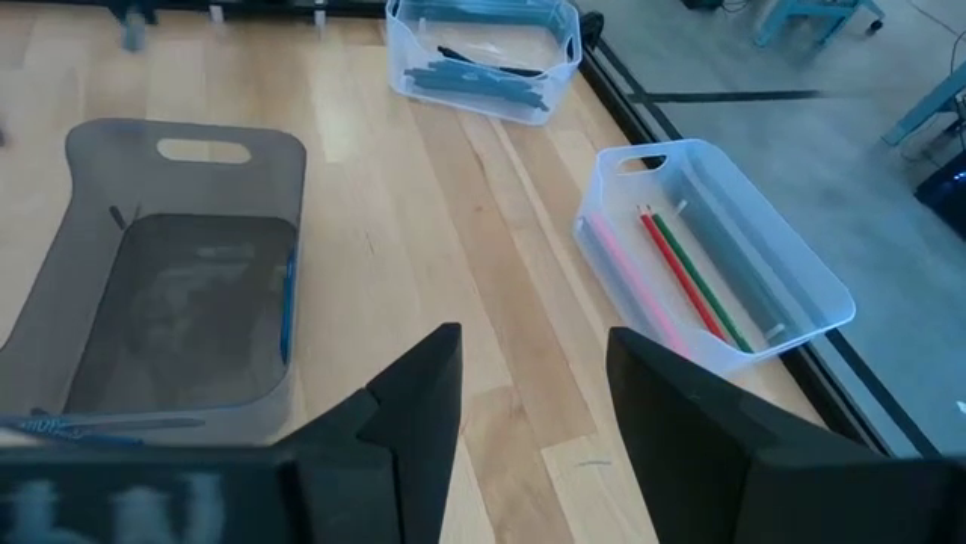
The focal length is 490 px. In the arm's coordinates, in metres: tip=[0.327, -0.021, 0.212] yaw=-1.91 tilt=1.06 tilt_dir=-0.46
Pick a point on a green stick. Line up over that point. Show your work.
Green stick: pixel (658, 219)
Going straight down, the gripper lands: below the picture
Error right in the picture ~ 0.204 m
Error up in the picture ~ 0.280 m
Picture right, in the arm's axes = (cos(yaw), sin(yaw)) = (cos(-1.91), sin(-1.91)) = (-0.333, -0.943)
Picture up, in the arm's axes = (-sin(yaw), cos(yaw)) = (0.943, -0.333)
Move = error right * picture right + error up * picture up = 0.204 * (-0.333, -0.943) + 0.280 * (0.943, -0.333) = (0.196, -0.286) m
Target = tip + move = (0.327, -0.021) + (0.196, -0.286) = (0.523, -0.307) m
Length of the move = sqrt(0.196**2 + (-0.286)**2) = 0.347 m
Lined up before moving (within 0.02 m)? 0.347 >= 0.02, so no
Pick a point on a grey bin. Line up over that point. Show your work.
Grey bin: pixel (145, 348)
Going straight down, the gripper lands: below the picture
Error right in the picture ~ -0.183 m
Error up in the picture ~ 0.101 m
Picture right, in the arm's axes = (cos(yaw), sin(yaw)) = (cos(-1.91), sin(-1.91)) = (-0.333, -0.943)
Picture up, in the arm's axes = (-sin(yaw), cos(yaw)) = (0.943, -0.333)
Move = error right * picture right + error up * picture up = -0.183 * (-0.333, -0.943) + 0.101 * (0.943, -0.333) = (0.156, 0.139) m
Target = tip + move = (0.327, -0.021) + (0.156, 0.139) = (0.483, 0.118) m
Length of the move = sqrt(0.156**2 + 0.139**2) = 0.209 m
Lined up before moving (within 0.02 m)? 0.209 >= 0.02, so no
